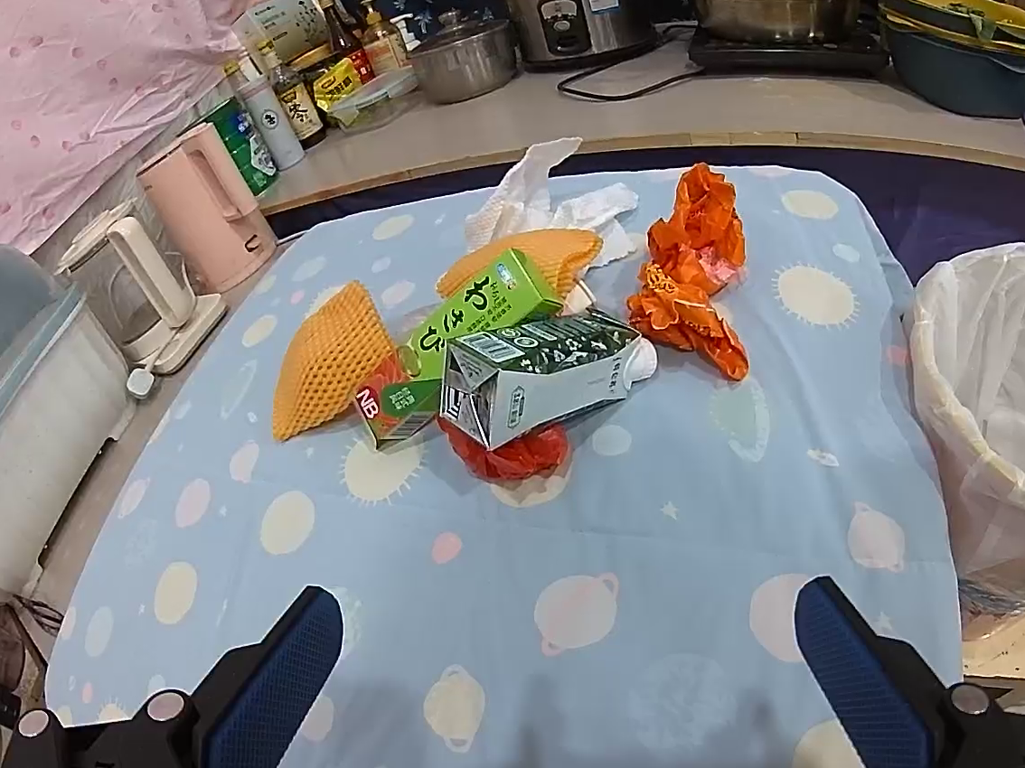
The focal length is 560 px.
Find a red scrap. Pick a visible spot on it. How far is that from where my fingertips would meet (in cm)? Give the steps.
Where the fingertips would meet: at (563, 566), depth ≈ 13.1 cm
Red scrap: at (513, 455), depth ≈ 30.4 cm
Ahead = object depth - fingertip depth = 30.4 - 13.1 = 17.3 cm
Right of the fingertips ≈ -2.7 cm
Down from the fingertips ≈ -1.6 cm
Straight-line distance = √(ahead² + right² + down²) = √(17.3² + (-2.7)² + (-1.6)²) = 17.6 cm
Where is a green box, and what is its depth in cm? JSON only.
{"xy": [486, 311], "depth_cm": 31.1}
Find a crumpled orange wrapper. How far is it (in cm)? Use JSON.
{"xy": [690, 270], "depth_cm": 37.4}
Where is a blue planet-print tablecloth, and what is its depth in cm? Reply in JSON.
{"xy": [563, 650], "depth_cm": 25.8}
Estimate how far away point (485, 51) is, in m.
0.76
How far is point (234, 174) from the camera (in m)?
0.61
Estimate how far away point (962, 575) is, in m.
0.27
